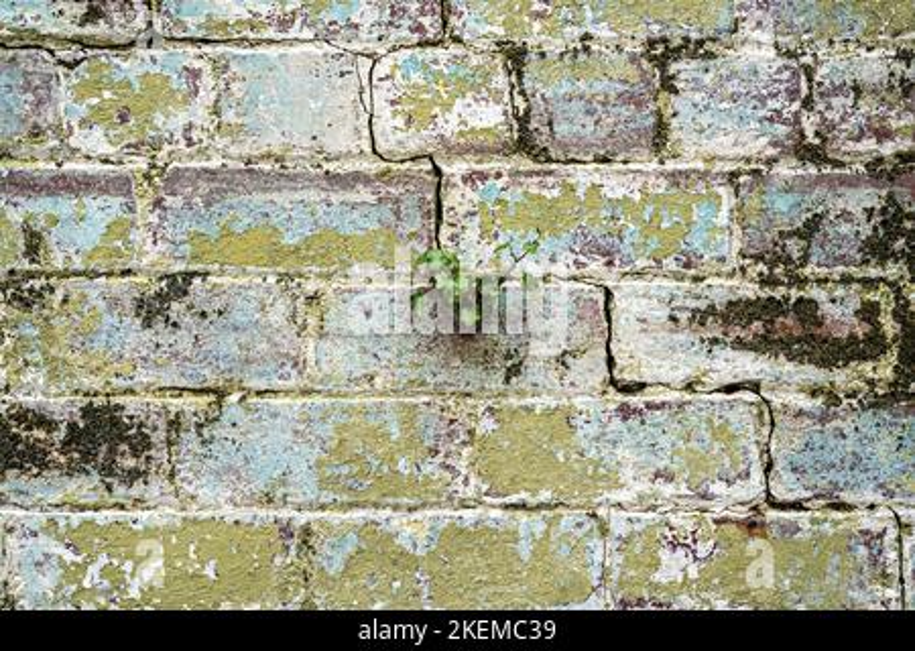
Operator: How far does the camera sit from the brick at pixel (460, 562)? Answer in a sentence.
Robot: Seen from the camera, the brick at pixel (460, 562) lies at a depth of 1077 mm.
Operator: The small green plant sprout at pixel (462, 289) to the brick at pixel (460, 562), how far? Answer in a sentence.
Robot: As the crow flies, the small green plant sprout at pixel (462, 289) to the brick at pixel (460, 562) is 212 mm.
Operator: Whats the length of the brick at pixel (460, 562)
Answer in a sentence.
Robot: The true length of the brick at pixel (460, 562), not its pixel size, is 223 mm.
